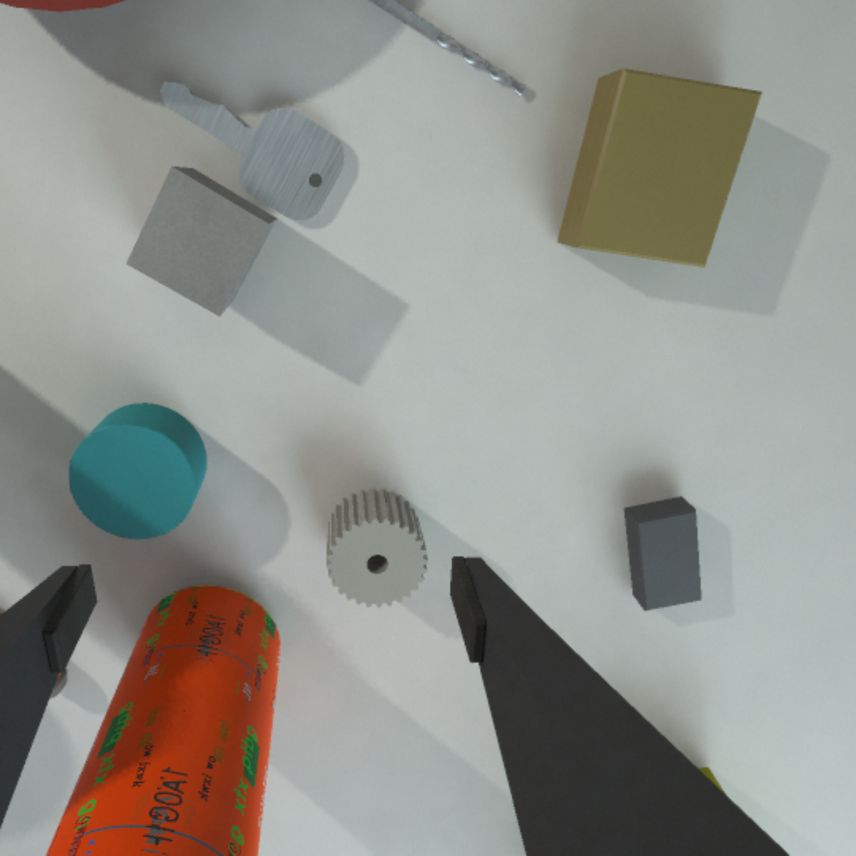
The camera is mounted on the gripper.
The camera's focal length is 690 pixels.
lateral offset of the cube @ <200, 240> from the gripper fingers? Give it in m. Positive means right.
-0.023
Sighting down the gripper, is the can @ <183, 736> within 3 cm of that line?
nope
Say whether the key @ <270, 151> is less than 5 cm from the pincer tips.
nope
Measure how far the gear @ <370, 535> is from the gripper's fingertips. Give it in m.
0.094
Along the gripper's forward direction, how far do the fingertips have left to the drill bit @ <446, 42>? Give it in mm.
109
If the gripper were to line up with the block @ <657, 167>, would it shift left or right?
right
